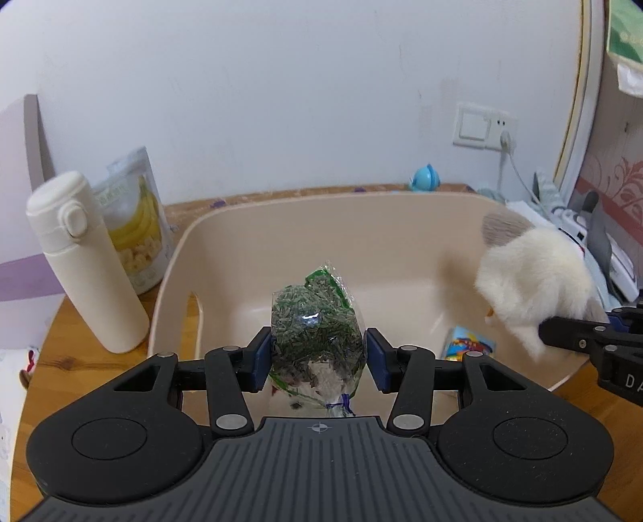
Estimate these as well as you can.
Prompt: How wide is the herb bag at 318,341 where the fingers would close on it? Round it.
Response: About 4 cm

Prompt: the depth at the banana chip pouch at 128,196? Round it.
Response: About 28 cm

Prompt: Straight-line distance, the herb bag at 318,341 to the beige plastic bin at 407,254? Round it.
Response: About 20 cm

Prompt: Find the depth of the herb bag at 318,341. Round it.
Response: About 13 cm

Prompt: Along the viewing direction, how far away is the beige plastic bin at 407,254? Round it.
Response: About 30 cm

